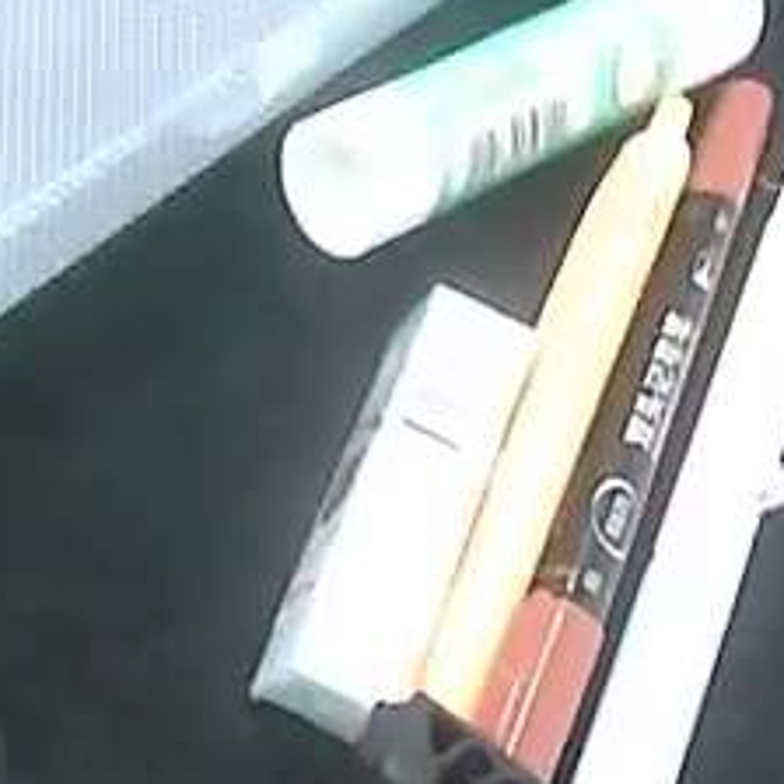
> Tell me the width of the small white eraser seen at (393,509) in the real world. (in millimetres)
18 millimetres
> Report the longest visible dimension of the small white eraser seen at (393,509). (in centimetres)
5.9 centimetres
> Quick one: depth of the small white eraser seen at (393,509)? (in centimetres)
19.4 centimetres
